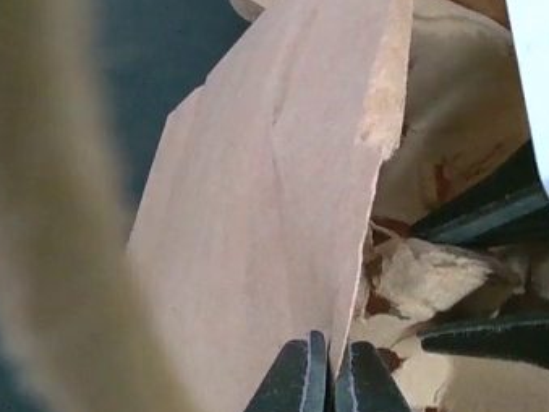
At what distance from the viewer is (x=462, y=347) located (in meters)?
0.157

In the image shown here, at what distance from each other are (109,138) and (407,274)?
1.355 feet

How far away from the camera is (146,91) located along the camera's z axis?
55.0 cm

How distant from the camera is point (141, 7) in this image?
594 mm

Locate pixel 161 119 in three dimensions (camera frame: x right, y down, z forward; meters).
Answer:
(-0.094, -0.073, 0.537)

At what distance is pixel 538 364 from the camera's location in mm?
138

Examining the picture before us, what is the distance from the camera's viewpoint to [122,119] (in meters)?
0.539

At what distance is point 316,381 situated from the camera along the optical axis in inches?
3.10

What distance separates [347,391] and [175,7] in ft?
1.861

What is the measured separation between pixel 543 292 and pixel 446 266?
0.042 m

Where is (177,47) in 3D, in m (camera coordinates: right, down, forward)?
(-0.087, -0.142, 0.571)

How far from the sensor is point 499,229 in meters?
0.156

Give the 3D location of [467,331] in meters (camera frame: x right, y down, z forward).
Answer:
(0.048, 0.031, 0.156)

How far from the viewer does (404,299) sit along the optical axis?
16.2 cm

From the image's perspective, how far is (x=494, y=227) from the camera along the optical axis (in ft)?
0.509
